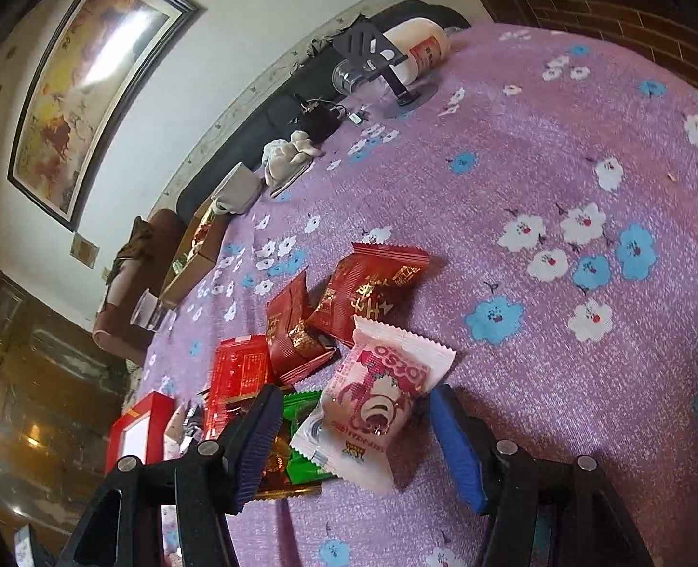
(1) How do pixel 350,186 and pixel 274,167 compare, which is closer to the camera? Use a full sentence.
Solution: In the comparison between pixel 350,186 and pixel 274,167, the closer to the camera is pixel 350,186.
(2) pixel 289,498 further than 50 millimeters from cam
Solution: yep
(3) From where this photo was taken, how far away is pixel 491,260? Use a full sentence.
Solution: Seen from the camera, pixel 491,260 lies at a depth of 136 millimeters.
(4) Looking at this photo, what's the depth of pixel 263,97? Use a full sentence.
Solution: From the look of it, pixel 263,97 is 1325 millimeters from the camera.
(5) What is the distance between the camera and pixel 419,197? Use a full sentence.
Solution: Relative to the camera, pixel 419,197 sits at a depth of 201 millimeters.
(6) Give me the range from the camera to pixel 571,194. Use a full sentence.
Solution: The estimated depth of pixel 571,194 from the camera is 119 millimeters.
